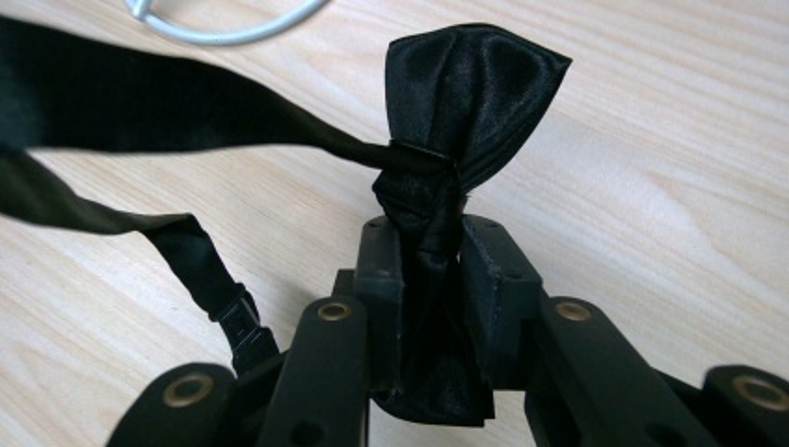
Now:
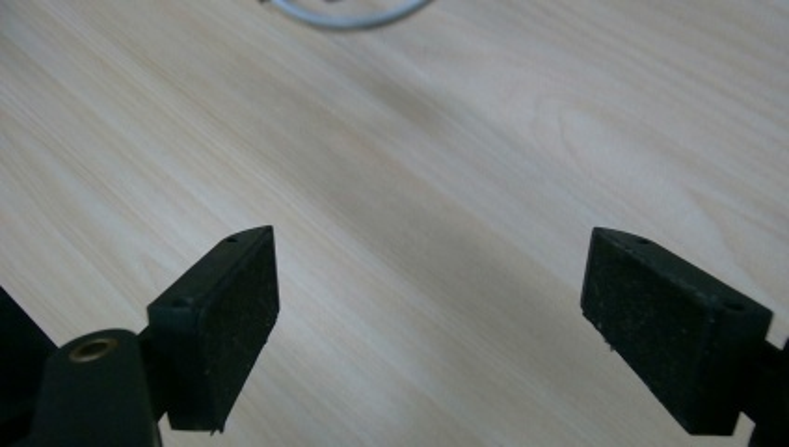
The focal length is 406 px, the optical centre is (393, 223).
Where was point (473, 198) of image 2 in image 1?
hidden
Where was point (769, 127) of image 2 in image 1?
[721, 89]
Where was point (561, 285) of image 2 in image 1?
hidden
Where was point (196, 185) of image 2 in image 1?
[77, 247]
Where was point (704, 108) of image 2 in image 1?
[647, 77]
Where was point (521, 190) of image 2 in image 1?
hidden
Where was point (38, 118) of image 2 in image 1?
out of view
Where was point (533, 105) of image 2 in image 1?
hidden
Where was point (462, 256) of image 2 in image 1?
hidden
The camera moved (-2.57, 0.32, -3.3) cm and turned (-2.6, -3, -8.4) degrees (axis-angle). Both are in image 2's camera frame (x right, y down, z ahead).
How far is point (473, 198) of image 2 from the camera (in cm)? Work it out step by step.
Match in image 1: hidden, so can't triangulate
Depth by eye ≈ 20.5 cm
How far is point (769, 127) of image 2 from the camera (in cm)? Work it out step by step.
Match in image 1: (721, 89)
Lens distortion: small
With the camera's turn undone = (721, 89) rotated by (2.6, 3, 8.4) degrees = (781, 116)
Disparity in x = 781 − 769 = 12 px
Pixels from centre = 781 − 393 = 388 px
Depth = (focal length × move right − pixels from centre × move ahead) / disparity = (406 × (-2.57) − 388 × (-3.3)) / 12 = (-1043.42 − (-1280.4)) / 12 = 236.98 / 12 = 19.7 cm
